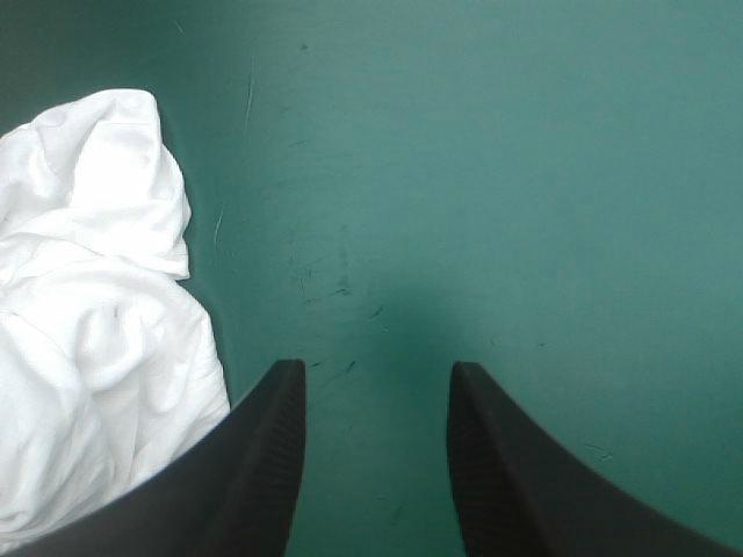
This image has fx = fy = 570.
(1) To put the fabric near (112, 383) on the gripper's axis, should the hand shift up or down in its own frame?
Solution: down
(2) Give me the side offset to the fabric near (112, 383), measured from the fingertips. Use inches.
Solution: 5.3 in to the left
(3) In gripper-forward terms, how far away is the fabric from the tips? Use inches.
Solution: 5.9 in
